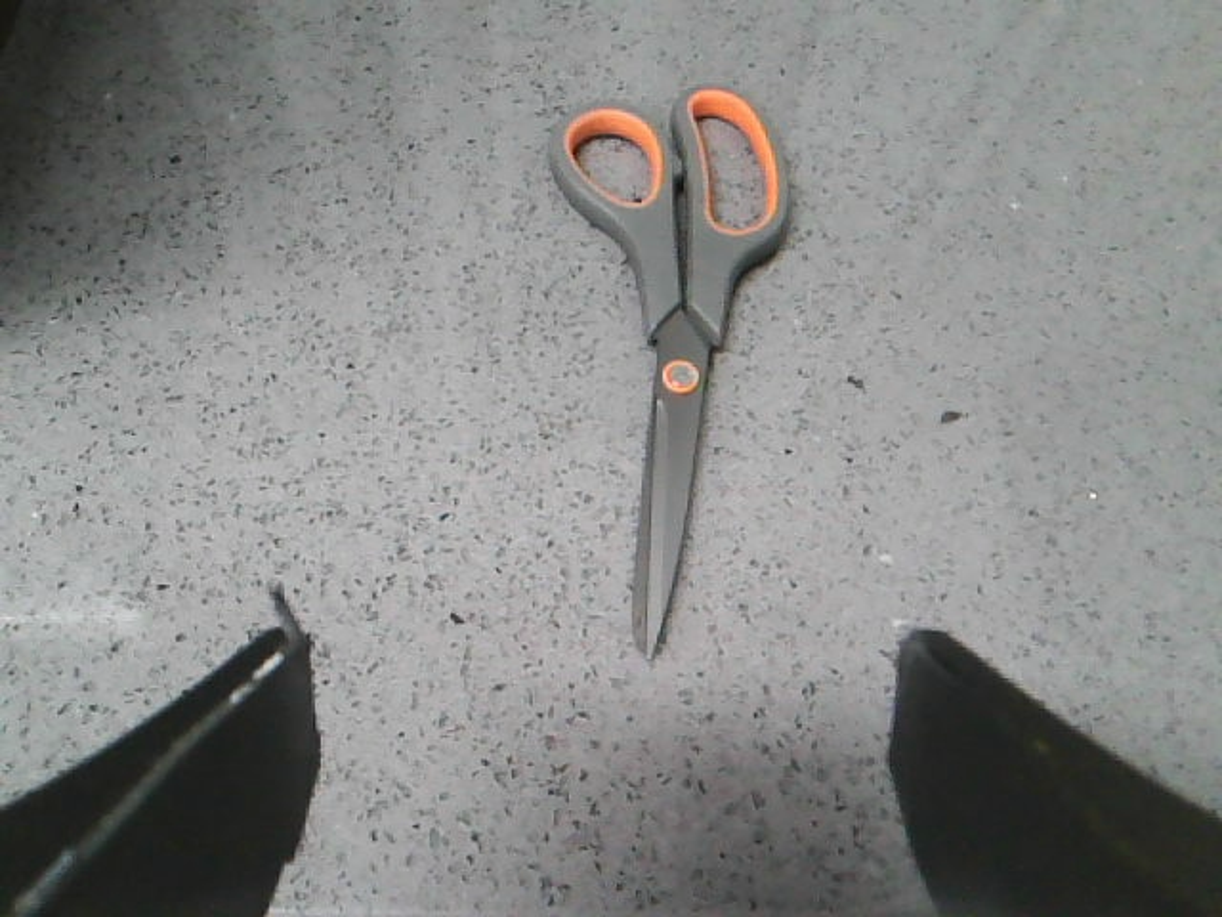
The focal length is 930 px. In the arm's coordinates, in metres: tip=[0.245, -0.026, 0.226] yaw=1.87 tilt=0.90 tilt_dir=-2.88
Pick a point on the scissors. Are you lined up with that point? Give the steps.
Scissors: at (684, 281)
Going straight down, the gripper lands at: (604, 833)
Error right in the picture: about 0.027 m
Error up in the picture: about 0.157 m
Picture right, in the arm's axes = (cos(yaw), sin(yaw)) = (cos(1.87), sin(1.87)) = (-0.295, 0.956)
Picture up, in the arm's axes = (-sin(yaw), cos(yaw)) = (-0.956, -0.295)
Move = error right * picture right + error up * picture up = 0.027 * (-0.295, 0.956) + 0.157 * (-0.956, -0.295) = (-0.158, -0.021) m
Goal = tip + move = (0.245, -0.026) + (-0.158, -0.021) = (0.087, -0.047) m
Length of the move = sqrt((-0.158)^2 + (-0.021)^2) = 0.159 m
Lined up (within 0.02 m)? 0.159 >= 0.02, so no
